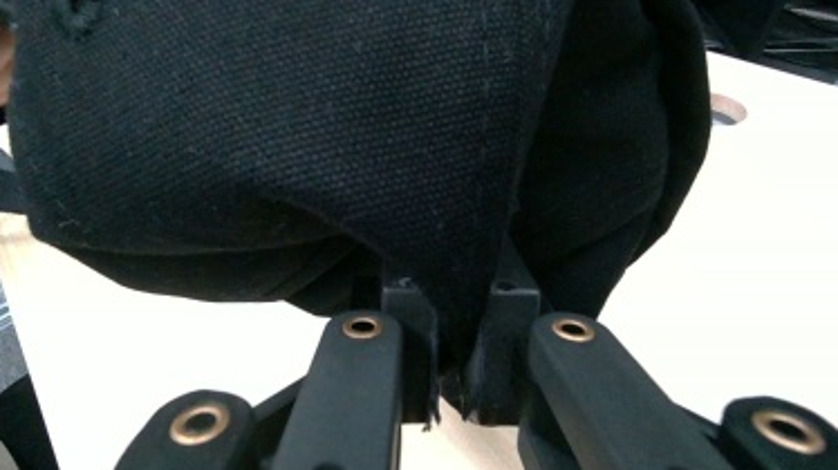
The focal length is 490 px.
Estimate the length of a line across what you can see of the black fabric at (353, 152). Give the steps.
Physical size: about 13.9 cm
Endpoints: (14, 152), (702, 152)
Size in the image = 702 - 14 = 688 px
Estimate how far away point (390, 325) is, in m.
0.073
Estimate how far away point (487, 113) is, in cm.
6.1
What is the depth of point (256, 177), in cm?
6.3
